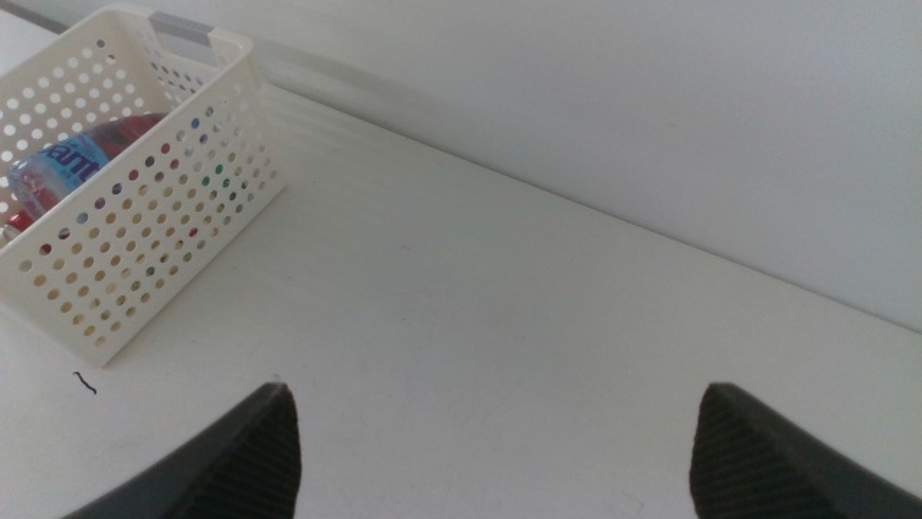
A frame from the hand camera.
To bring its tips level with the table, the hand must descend 0.295 meters.
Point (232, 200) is 0.037 meters above the table.
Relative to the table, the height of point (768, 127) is 0.124 meters.
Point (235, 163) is 0.065 meters above the table.
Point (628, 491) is 0.000 meters above the table.
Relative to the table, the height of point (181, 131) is 0.127 meters.
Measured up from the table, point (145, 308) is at 0.016 meters.
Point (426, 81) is 0.076 meters above the table.
